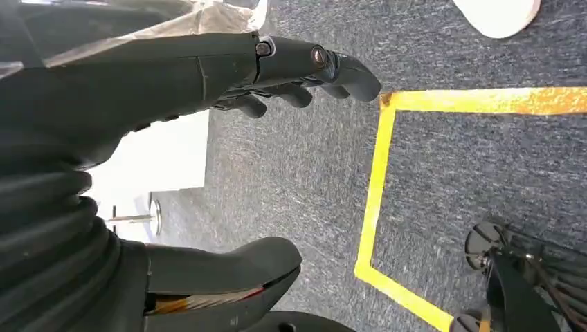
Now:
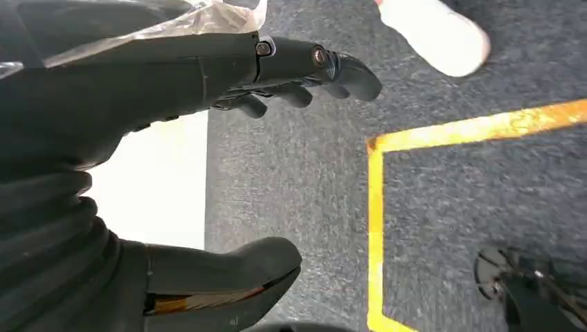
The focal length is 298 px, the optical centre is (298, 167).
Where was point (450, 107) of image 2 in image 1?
[478, 72]
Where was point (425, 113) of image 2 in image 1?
[449, 74]
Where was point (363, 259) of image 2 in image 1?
[359, 212]
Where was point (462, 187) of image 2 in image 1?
[471, 159]
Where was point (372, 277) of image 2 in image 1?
[365, 231]
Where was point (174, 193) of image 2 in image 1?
[177, 122]
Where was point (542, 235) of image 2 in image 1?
[541, 218]
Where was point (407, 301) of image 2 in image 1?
[395, 257]
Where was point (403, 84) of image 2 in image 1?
[431, 38]
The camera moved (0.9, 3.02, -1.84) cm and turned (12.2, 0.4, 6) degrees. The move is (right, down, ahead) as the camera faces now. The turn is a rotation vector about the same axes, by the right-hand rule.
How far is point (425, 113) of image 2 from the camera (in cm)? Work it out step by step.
Same point in image 1: (449, 74)
Lens distortion: small
With the camera's turn undone = (449, 74) rotated by (-12.2, -0.4, -6) degrees = (433, 126)
Parallax in y = 126 − 113 = 13 px
Pixels from centre = 126 − 167 = -41 px
Depth = (focal length × move down − pixels from centre × move ahead) ÷ parallax = (298 × 3.02 − (-41) × (-1.84)) ÷ 13 = (899.96 − 75.44) ÷ 13 = 824.52 ÷ 13 = 63.4 cm
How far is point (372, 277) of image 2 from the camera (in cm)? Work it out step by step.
Same point in image 1: (365, 231)
Lens distortion: small
With the camera's turn undone = (365, 231) rotated by (-12.2, -0.4, -6) degrees = (378, 293)
Parallax in y = 293 − 277 = 16 px
Pixels from centre = 293 − 167 = 126 px
Depth = (focal length × move down − pixels from centre × move ahead) ÷ parallax = (298 × 3.02 − 126 × (-1.84)) ÷ 16 = (899.96 − (-231.84)) ÷ 16 = 1131.8 ÷ 16 = 70.7 cm
